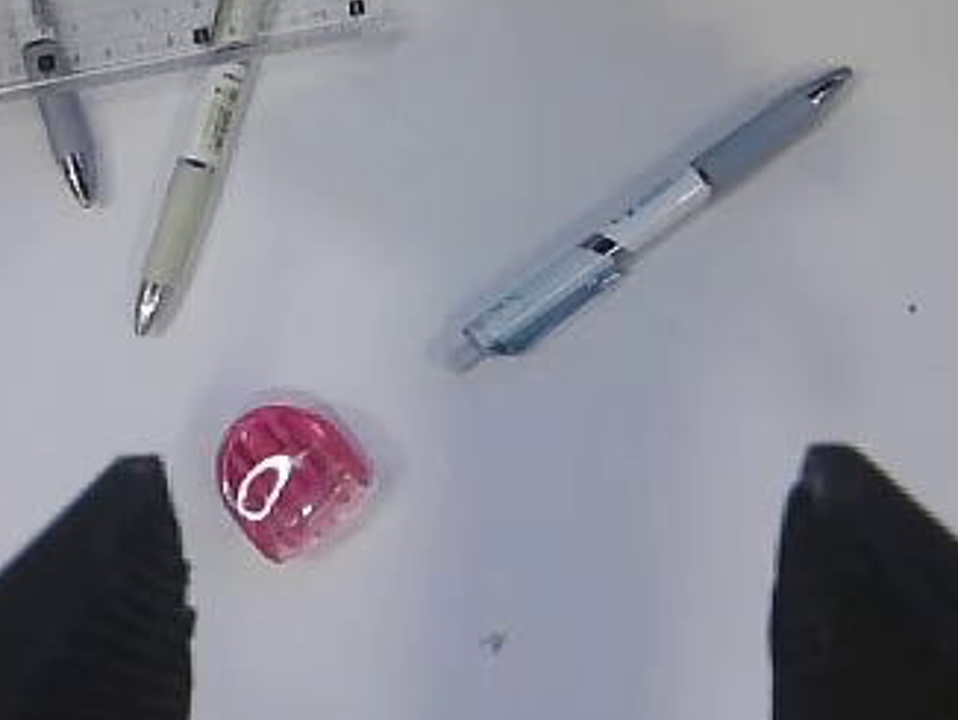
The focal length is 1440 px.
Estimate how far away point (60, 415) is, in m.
0.440
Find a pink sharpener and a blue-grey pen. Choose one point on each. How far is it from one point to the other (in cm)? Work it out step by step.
Pink sharpener: at (292, 471), depth ≈ 40.8 cm
Blue-grey pen: at (592, 265), depth ≈ 42.0 cm
Offset in the image plane ≈ 10.3 cm
Depth offset = 42.0 - 40.8 = 1.2 cm
Distance = √(offset in the image plane² + depth offset²) = √(10.3² + 1.2²) = 10.4 cm
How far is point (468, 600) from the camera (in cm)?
41.2
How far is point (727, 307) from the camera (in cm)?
42.2
